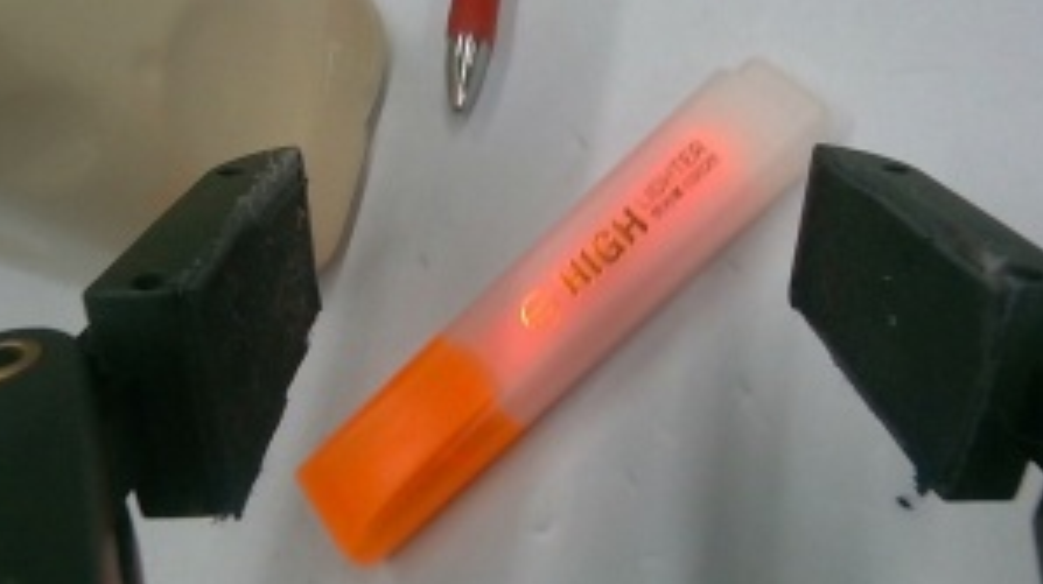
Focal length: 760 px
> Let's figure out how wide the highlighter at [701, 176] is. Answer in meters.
About 0.024 meters.
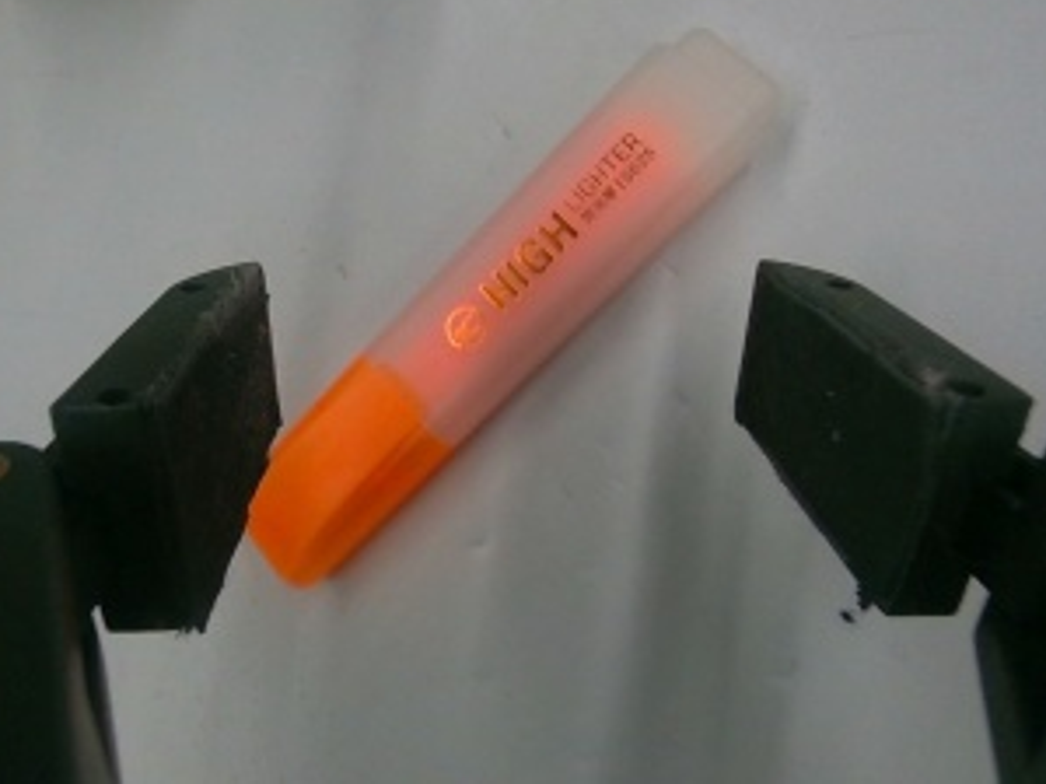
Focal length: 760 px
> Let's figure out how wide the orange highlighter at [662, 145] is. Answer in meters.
About 0.024 meters.
